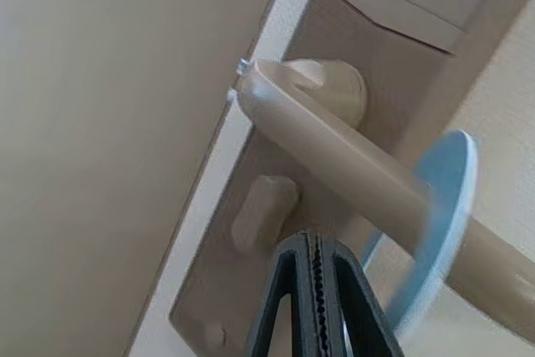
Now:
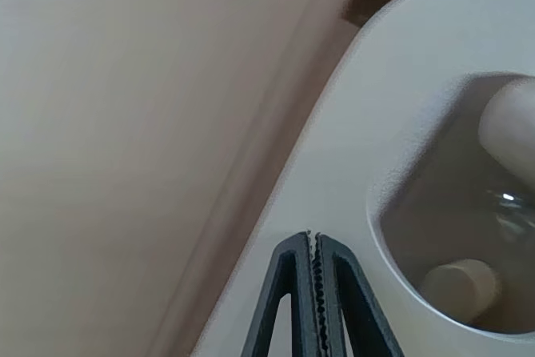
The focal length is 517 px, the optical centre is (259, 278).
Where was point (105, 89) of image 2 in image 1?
[93, 93]
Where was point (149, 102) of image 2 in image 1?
[132, 103]
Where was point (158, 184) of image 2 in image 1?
[143, 175]
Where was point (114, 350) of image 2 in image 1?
[107, 326]
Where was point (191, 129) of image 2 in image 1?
[170, 127]
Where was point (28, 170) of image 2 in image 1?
[29, 163]
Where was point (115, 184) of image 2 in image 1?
[105, 175]
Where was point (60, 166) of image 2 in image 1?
[56, 159]
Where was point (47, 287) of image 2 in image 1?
[47, 266]
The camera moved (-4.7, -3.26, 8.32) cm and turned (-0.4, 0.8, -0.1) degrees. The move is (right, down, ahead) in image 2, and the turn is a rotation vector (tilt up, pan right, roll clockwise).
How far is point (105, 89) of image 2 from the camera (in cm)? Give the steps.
Match in image 1: (93, 93)
Lens distortion: small
With the camera's turn undone = (93, 93) rotated by (0.4, -0.8, 0.1) degrees = (85, 88)
Disparity in x = 85 − 105 = -20 px
Pixels from centre = 85 − 259 = -174 px
Depth = (focal length × move right − pixels from centre × move ahead) ÷ disparity = (517 × (-4.7) − (-174) × 8.32) ÷ (-20) = (-2429.9 − (-1447.68)) ÷ (-20) = -982.22 ÷ (-20) = 49.1 cm
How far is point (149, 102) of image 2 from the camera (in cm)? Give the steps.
Match in image 1: (132, 103)
Lens distortion: small
With the camera's turn undone = (132, 103) rotated by (0.4, -0.8, 0.1) degrees = (124, 98)
Disparity in x = 124 − 149 = -25 px
Pixels from centre = 124 − 259 = -135 px
Depth = (focal length × move right − pixels from centre × move ahead) ÷ disparity = (517 × (-4.7) − (-135) × 8.32) ÷ (-25) = (-2429.9 − (-1123.2)) ÷ (-25) = -1306.7 ÷ (-25) = 52.3 cm
